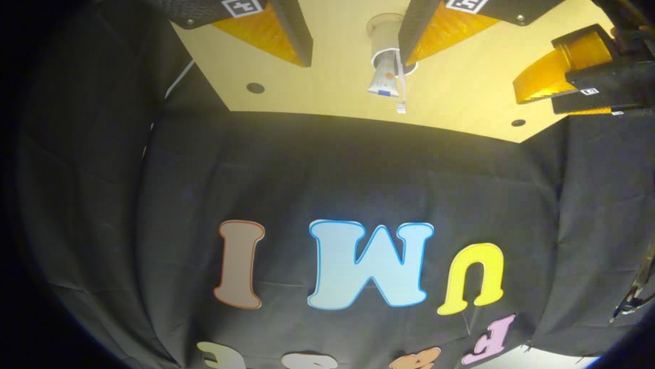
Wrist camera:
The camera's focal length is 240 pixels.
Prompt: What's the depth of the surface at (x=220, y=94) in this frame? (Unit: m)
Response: 0.602 meters from the camera.

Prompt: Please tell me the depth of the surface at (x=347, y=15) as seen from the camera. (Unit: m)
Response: The surface at (x=347, y=15) sits about 0.308 meters away.

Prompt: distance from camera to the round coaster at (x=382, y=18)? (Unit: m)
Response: 0.301 meters or so.

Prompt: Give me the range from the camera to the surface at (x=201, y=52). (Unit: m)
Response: Roughly 0.405 meters.

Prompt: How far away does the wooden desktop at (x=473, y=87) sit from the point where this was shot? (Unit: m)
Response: I'd say 0.445 meters.

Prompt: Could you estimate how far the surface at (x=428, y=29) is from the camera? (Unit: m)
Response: 0.081 meters.

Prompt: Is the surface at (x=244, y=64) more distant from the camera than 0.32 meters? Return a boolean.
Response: True

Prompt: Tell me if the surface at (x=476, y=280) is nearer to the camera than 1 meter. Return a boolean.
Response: True

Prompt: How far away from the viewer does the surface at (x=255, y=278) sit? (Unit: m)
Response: Roughly 0.616 meters from the viewpoint.

